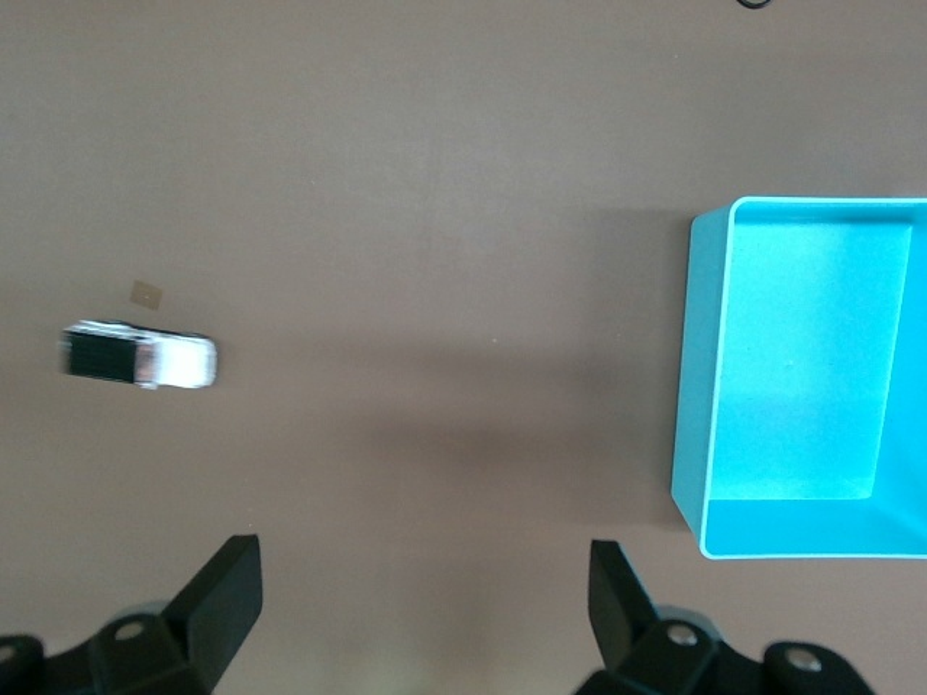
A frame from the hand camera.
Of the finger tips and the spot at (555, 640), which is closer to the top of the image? the finger tips
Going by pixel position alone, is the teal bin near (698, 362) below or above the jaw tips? above
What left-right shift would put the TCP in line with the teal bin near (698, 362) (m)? 0.231m right
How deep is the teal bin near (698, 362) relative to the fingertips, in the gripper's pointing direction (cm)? 36.0cm
